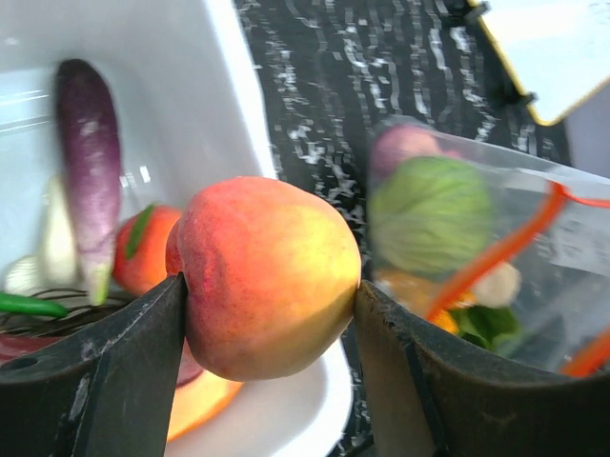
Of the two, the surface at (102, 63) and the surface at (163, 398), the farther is the surface at (102, 63).
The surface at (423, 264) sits 328 mm from the camera.
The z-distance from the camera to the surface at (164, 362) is 114 mm.
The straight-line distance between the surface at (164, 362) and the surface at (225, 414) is 185 mm.
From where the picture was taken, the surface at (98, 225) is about 270 mm away.
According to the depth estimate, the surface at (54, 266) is 263 mm from the camera.
